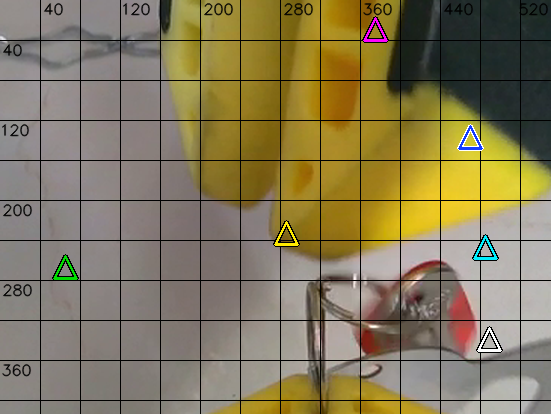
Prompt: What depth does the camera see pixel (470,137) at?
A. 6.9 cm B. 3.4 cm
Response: A. 6.9 cm

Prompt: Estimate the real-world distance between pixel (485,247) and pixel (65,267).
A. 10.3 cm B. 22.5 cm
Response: B. 22.5 cm

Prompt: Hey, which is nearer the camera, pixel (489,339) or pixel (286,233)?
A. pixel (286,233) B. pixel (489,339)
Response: A. pixel (286,233)

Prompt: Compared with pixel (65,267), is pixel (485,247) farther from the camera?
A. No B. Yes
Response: A. No

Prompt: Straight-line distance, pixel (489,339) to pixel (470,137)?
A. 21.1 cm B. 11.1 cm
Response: A. 21.1 cm

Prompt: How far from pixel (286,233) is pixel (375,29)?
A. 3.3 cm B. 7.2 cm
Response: A. 3.3 cm

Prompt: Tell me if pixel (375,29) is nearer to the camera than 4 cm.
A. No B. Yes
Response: A. No

